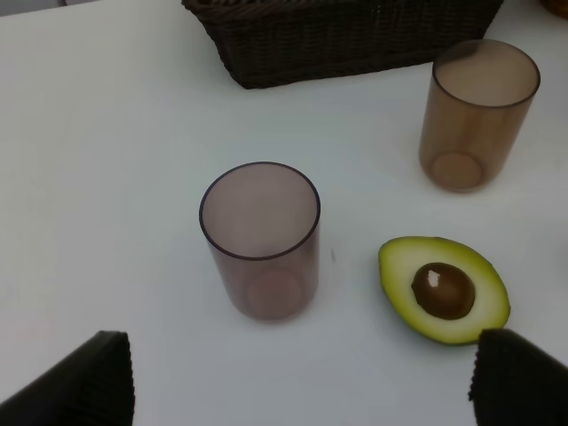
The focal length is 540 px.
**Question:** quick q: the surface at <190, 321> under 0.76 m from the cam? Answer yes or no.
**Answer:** yes

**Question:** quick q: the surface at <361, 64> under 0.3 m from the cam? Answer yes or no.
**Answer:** no

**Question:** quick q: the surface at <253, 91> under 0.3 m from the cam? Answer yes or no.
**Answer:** no

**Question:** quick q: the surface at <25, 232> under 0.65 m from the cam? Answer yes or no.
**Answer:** yes

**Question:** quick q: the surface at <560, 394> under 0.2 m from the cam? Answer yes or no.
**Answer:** yes

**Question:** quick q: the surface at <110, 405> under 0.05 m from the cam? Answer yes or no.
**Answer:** no

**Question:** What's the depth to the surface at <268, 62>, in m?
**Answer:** 0.491 m

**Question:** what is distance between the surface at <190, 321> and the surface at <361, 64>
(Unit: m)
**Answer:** 0.288 m

